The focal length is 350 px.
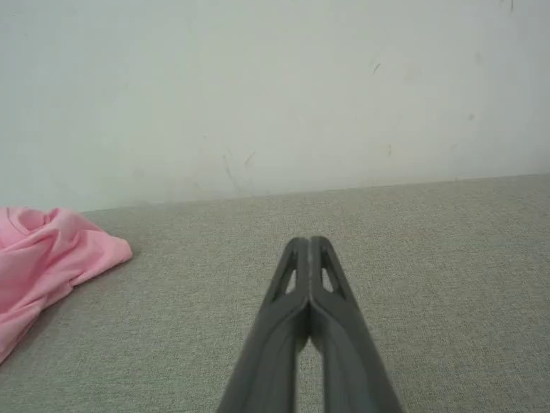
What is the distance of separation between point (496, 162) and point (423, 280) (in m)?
0.409

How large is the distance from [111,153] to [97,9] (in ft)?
0.694

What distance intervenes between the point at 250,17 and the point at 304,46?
3.14 inches

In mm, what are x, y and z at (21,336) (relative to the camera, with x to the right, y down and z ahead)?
(-205, 106, 310)

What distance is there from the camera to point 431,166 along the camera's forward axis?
0.579 metres

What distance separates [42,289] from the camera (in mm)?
321

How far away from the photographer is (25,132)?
57.6 cm

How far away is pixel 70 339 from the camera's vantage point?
29.9 centimetres

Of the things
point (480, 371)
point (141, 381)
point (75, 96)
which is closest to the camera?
point (480, 371)

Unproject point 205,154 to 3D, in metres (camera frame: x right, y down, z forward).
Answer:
(-0.112, -0.084, 0.586)

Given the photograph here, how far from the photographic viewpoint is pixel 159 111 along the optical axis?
54.7 cm

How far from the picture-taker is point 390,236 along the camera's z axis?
0.343 metres

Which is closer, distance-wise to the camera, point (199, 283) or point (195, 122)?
point (199, 283)

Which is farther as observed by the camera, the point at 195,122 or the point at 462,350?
the point at 195,122

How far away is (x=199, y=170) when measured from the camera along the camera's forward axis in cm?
60.3

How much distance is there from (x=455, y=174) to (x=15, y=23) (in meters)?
0.690

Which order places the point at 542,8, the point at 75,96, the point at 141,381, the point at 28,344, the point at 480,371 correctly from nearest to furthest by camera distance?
the point at 480,371 < the point at 141,381 < the point at 28,344 < the point at 542,8 < the point at 75,96

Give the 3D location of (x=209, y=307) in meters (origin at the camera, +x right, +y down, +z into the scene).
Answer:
(-0.053, 0.082, 0.298)

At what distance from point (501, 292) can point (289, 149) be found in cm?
38.4

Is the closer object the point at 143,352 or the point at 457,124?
the point at 143,352

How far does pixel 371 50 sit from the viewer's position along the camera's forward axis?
475 mm

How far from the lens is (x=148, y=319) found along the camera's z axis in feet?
0.985

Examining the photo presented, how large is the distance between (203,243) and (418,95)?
0.379 m
